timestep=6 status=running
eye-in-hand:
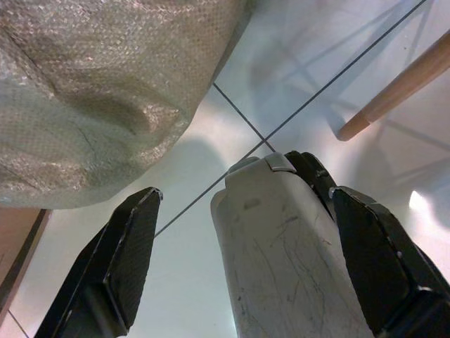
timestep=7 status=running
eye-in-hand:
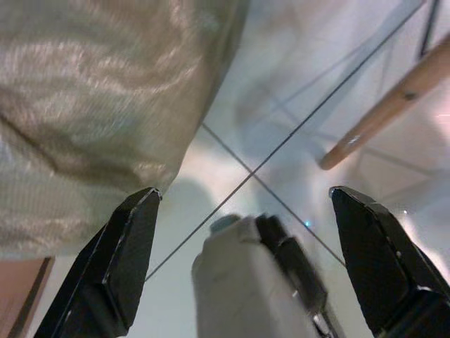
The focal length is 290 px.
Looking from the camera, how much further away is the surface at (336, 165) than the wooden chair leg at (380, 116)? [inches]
5.5
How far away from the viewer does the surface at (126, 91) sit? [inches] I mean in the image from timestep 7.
9.3
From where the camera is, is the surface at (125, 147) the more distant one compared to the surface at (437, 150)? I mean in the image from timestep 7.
No.
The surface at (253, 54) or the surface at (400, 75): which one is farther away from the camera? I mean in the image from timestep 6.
surface at (253, 54)
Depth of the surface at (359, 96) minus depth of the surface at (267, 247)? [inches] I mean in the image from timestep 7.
9.9
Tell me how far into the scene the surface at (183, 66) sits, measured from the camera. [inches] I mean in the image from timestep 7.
9.8
